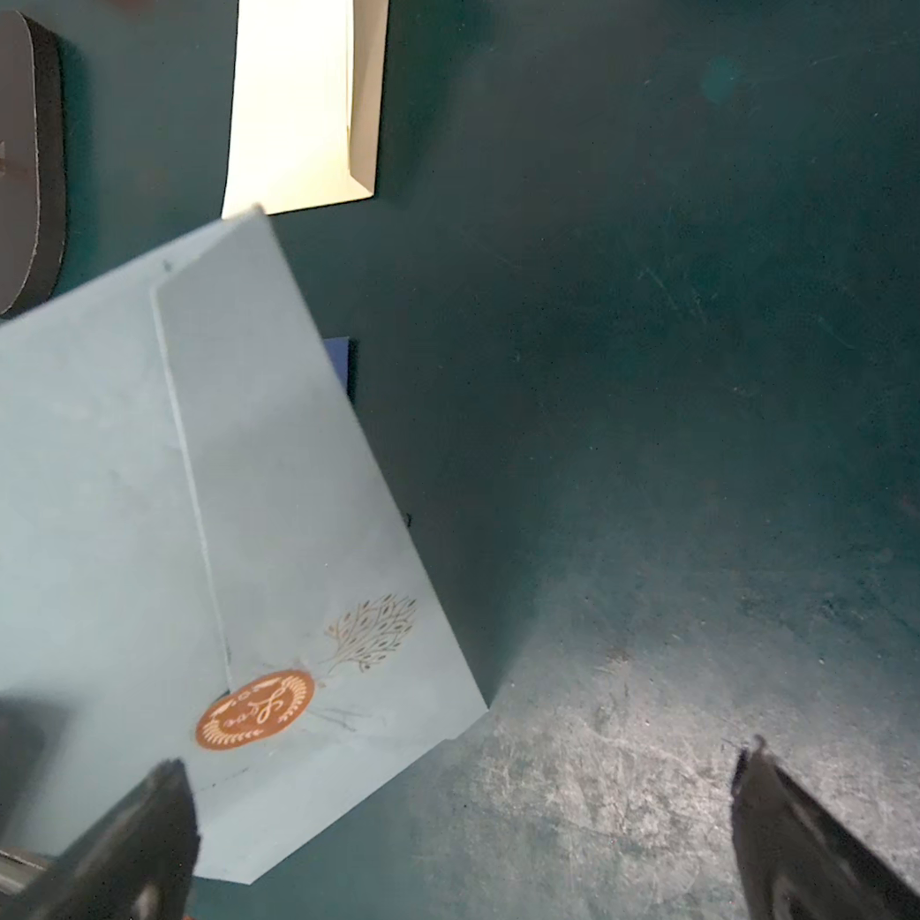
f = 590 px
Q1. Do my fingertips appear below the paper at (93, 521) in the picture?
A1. Yes.

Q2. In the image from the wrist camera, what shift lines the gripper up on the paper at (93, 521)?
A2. The move is 6.3 cm left and 3.3 cm up.

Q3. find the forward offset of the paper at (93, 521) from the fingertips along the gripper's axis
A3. Looks like 2.5 cm.

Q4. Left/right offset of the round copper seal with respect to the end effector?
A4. Estimate: 5.3 cm left.

